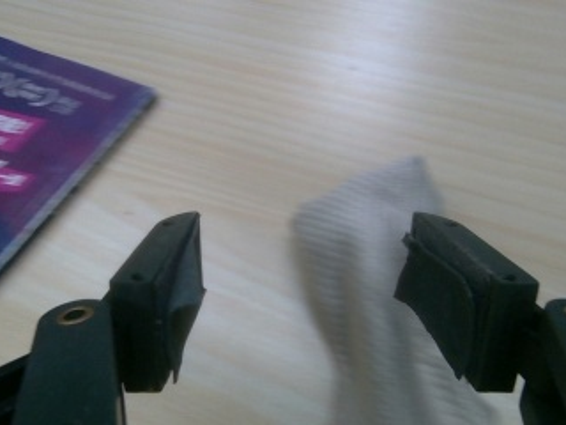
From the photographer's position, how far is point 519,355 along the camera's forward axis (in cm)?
7.1

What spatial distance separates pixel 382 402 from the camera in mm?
132

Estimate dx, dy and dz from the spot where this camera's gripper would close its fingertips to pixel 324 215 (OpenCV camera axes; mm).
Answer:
(13, -5, 59)

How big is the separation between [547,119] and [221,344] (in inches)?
7.68

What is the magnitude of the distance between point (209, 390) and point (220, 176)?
93 mm

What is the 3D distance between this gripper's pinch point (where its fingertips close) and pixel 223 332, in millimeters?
57

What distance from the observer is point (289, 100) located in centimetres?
20.9

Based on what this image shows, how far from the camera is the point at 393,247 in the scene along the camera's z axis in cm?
16.3

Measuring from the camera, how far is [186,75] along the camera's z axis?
22.1 cm

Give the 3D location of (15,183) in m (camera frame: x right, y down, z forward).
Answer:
(-0.123, -0.013, 0.172)

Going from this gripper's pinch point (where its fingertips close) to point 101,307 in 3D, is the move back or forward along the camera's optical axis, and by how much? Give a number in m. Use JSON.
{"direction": "back", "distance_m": 0.045}

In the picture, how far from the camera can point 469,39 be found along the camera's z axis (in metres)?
0.24

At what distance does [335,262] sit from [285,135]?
7.3cm

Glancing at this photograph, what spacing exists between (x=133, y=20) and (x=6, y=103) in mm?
99

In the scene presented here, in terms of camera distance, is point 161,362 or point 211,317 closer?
point 161,362

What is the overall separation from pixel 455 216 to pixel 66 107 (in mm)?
200

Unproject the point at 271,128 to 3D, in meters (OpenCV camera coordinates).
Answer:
(-0.006, -0.043, 0.198)

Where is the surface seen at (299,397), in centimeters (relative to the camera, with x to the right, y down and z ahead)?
(0.6, 6.4, 13.4)

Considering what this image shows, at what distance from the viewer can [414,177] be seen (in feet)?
0.59

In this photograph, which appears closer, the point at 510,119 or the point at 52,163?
the point at 52,163

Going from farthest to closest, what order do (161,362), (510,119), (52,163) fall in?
(510,119)
(52,163)
(161,362)

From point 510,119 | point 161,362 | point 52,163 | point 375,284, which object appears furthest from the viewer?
point 510,119

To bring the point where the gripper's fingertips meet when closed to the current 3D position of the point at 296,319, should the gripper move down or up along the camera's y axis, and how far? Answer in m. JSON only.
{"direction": "down", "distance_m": 0.034}

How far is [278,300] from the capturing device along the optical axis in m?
0.15

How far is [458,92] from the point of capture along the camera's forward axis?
0.695ft

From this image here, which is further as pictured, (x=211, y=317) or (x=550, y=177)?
(x=550, y=177)

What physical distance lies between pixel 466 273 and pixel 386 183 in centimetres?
10.7
